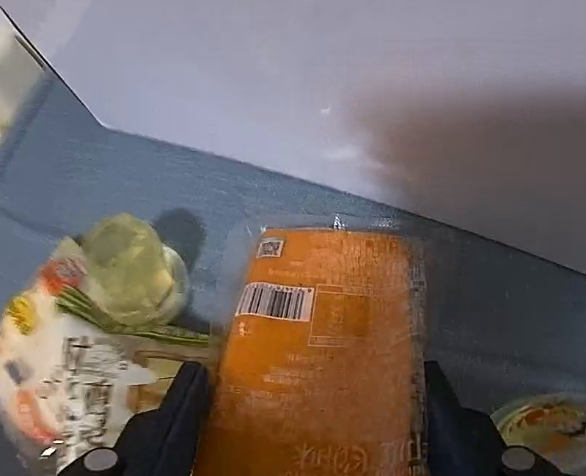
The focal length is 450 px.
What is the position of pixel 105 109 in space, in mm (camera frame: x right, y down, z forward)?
(-94, -65, 207)

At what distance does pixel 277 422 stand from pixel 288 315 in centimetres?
3.4

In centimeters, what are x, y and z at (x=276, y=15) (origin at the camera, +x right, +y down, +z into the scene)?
(-0.4, -5.5, 10.1)

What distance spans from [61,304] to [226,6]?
0.113 m

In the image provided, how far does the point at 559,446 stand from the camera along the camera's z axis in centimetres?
10.8

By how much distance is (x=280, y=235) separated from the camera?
0.158 metres

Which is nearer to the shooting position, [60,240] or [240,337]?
[240,337]

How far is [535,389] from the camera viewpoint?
5.40 inches

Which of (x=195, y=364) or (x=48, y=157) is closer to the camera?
(x=195, y=364)

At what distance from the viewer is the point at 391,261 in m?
0.145

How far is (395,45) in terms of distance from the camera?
95 millimetres

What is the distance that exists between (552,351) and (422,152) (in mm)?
87

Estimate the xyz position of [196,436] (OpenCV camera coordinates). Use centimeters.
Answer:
(-2.4, 4.8, 10.0)

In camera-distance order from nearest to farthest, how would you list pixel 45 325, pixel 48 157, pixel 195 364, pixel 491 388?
1. pixel 195 364
2. pixel 491 388
3. pixel 45 325
4. pixel 48 157

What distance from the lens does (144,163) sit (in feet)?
0.700

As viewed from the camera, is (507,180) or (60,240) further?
(60,240)

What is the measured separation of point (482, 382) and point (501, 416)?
0.56 inches

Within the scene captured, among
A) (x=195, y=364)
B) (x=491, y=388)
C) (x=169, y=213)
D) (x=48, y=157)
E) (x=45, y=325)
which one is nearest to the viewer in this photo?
(x=195, y=364)

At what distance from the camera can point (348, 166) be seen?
0.528ft

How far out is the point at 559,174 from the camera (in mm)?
106

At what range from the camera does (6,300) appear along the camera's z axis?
0.663 feet

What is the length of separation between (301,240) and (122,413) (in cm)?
8.1
